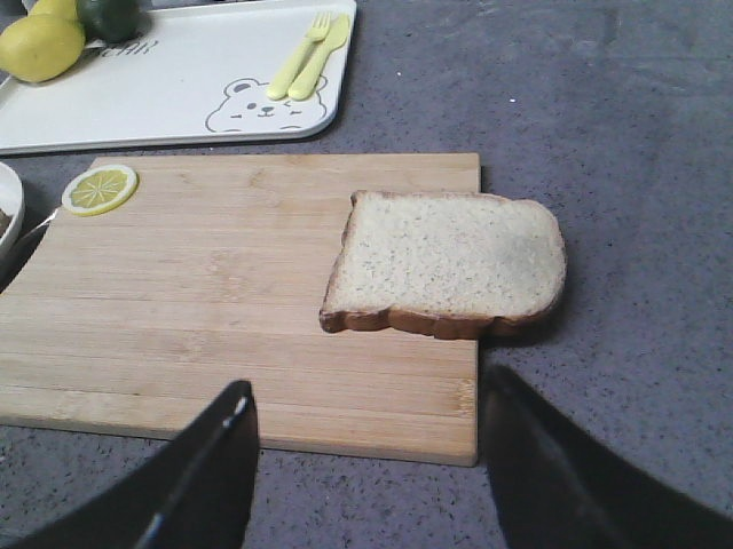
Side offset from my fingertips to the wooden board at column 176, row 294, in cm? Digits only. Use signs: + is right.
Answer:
-12.7
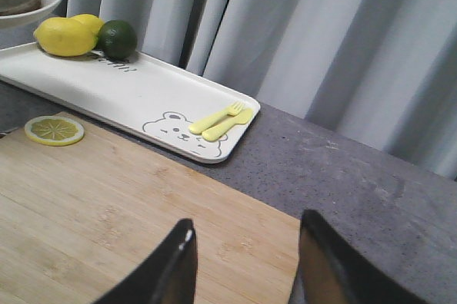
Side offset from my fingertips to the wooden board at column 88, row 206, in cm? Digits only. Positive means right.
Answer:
-14.5
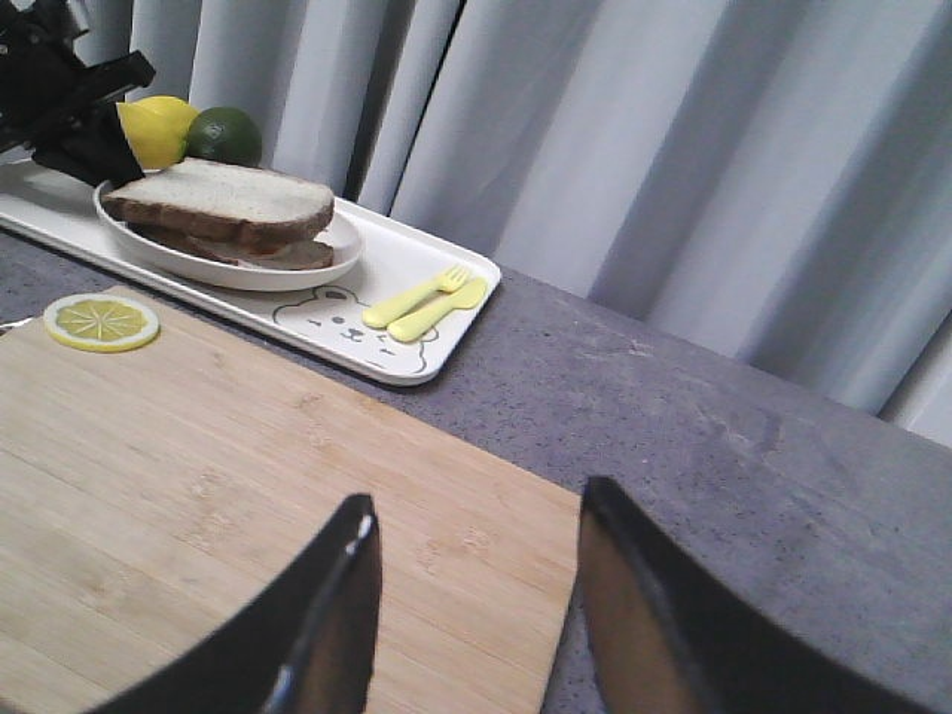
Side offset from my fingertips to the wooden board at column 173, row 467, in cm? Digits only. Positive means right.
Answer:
-14.4
